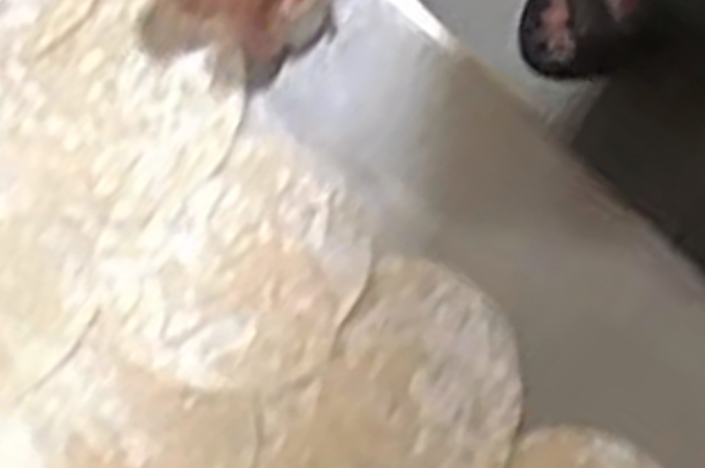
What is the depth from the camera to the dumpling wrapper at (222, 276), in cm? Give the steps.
Opposite edges: (141, 367), (337, 173)
Physical size across the view ≈ 8.9 cm
Size in the image = sqrt((337 - 141)^2 + (367 - 173)^2) = 276 px
Focal length ≈ 1640 px
Depth = focal length * physical size / size in the image = 1640 * 8.9 / 276 = 52.9 cm
